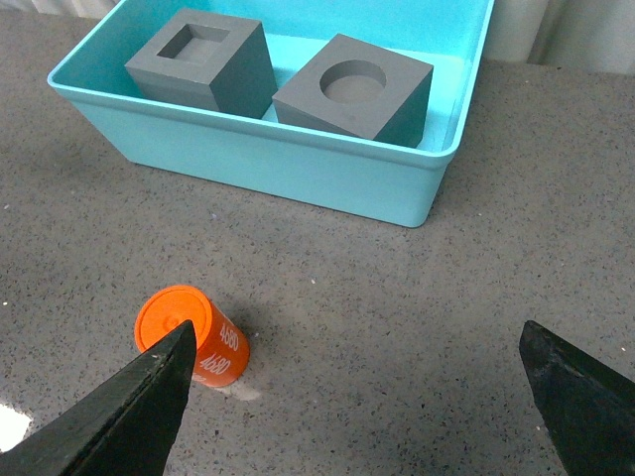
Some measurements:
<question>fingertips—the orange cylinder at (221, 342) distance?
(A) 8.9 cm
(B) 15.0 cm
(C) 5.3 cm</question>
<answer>B</answer>
